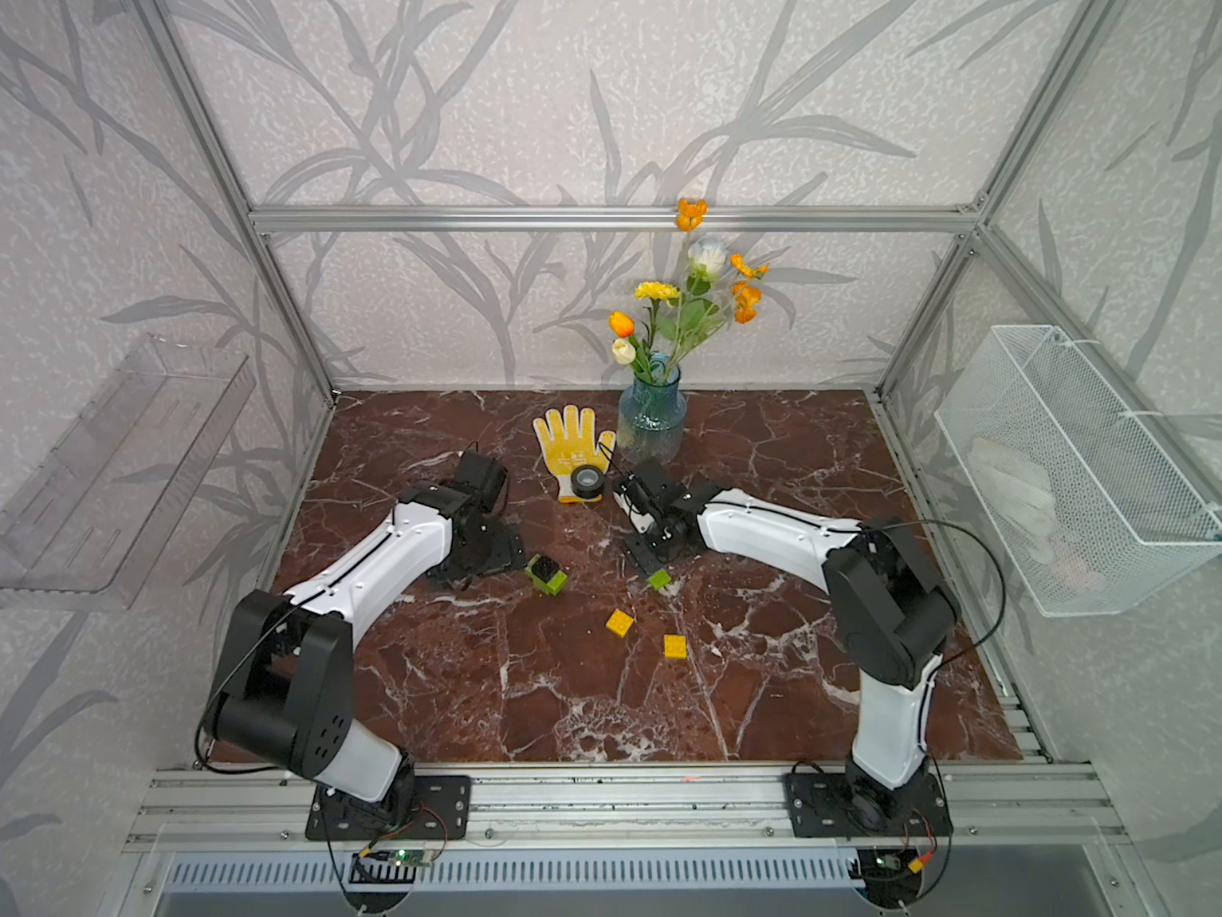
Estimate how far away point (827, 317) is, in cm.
115.1
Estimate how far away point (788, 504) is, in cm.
106.4
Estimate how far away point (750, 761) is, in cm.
79.0
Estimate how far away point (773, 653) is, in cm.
88.3
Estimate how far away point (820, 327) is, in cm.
116.8
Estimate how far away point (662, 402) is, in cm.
103.2
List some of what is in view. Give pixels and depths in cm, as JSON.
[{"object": "aluminium front rail", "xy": [516, 809], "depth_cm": 76.5}, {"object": "artificial flower bouquet", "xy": [677, 324], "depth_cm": 96.8}]
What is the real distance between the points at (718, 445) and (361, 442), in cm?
70.1
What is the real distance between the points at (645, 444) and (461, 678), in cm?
50.3
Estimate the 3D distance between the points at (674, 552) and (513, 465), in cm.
42.1
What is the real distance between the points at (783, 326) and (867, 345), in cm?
19.0
